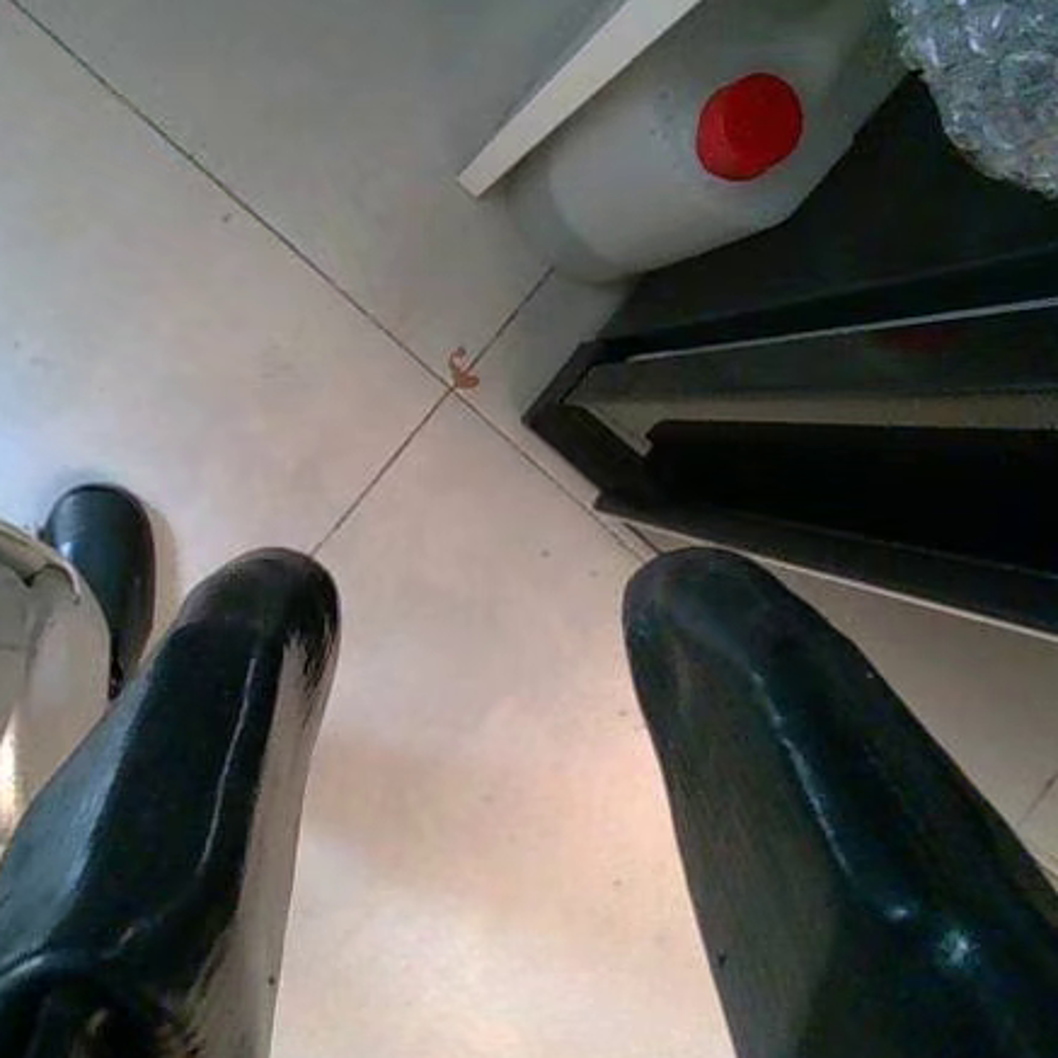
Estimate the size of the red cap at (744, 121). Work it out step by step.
Physical size ≈ 4.2 cm
Edge pixels: (726, 85), (767, 167)
Size in the image = √((767 - 726)² + (167 - 85)²) = 92 px
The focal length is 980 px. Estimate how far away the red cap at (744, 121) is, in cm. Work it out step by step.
Depth = focal length · physical size / size in the image = 980 · 4.2 / 92 = 44.7 cm
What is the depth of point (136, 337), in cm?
62.2
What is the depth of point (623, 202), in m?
0.533
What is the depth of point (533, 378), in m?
0.670
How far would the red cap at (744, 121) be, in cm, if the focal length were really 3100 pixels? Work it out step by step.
Depth = focal length · physical size / size in the image = 3100 · 4.2 / 92 = 141.5 cm
